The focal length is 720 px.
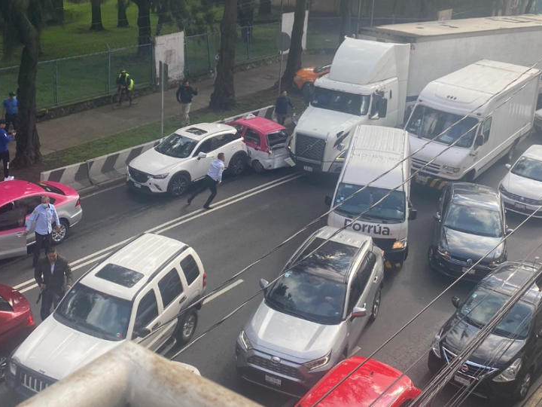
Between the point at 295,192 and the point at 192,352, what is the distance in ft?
28.6

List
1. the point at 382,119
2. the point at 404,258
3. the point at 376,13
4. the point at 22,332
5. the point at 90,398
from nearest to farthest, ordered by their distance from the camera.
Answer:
the point at 90,398, the point at 22,332, the point at 404,258, the point at 382,119, the point at 376,13

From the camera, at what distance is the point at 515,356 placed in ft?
39.7

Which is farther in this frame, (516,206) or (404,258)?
(516,206)

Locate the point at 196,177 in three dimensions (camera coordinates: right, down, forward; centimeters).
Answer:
(-208, -73, 2002)

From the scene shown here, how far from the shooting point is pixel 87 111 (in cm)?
2686

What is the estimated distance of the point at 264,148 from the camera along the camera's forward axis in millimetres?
21734

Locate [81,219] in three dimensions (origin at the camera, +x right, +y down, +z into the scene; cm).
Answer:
(-478, 41, 1790)

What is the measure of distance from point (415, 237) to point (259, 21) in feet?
103

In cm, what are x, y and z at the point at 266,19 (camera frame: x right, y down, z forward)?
(-33, -1207, 4729)

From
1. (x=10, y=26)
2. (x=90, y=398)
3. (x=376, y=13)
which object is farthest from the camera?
(x=376, y=13)

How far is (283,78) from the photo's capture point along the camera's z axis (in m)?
31.9

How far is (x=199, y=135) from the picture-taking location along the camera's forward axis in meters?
20.4

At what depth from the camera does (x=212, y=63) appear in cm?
3288

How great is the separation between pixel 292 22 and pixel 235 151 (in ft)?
53.9

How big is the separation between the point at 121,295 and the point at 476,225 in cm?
906

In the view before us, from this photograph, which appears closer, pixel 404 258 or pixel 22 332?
pixel 22 332

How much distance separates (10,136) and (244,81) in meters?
14.9

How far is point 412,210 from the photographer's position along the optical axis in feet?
54.2

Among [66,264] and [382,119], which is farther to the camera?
[382,119]

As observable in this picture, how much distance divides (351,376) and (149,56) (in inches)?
864

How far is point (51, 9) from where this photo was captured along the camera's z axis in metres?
20.7

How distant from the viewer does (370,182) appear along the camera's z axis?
15926 mm
